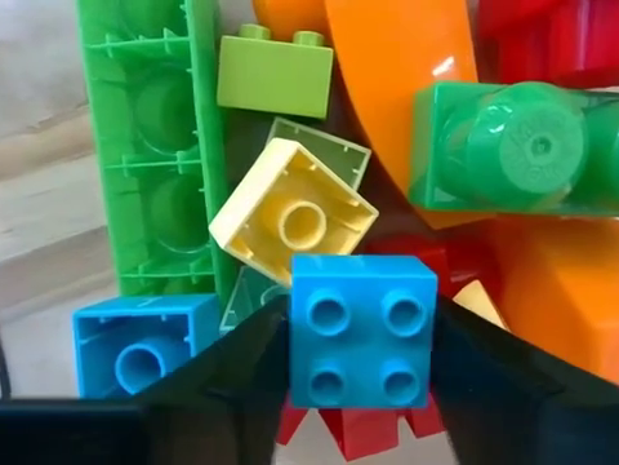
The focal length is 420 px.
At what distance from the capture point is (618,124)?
84mm

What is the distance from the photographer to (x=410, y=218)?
15.2 centimetres

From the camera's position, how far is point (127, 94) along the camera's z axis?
0.407 ft

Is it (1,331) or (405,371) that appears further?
(1,331)

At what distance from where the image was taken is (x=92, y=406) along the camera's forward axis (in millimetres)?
36

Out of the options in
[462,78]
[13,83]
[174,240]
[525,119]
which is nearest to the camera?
[525,119]

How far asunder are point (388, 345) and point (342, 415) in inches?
1.85

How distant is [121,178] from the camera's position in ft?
0.406

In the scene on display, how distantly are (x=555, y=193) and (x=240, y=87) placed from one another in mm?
86

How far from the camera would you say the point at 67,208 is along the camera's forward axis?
0.165 meters

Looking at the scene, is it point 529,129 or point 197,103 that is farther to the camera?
point 197,103

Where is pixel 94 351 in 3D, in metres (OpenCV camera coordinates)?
(-0.056, 0.031, 0.110)

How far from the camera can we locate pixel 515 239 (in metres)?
0.122

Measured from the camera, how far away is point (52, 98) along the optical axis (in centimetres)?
15.8

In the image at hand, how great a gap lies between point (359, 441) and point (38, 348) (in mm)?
140

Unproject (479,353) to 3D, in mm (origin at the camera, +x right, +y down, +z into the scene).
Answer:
(30, 21, 72)

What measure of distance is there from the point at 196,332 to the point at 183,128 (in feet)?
0.207

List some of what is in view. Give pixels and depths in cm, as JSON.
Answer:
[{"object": "blue four-stud block", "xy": [364, 328], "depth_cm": 8.8}, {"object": "red block", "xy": [355, 424], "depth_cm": 12.4}]
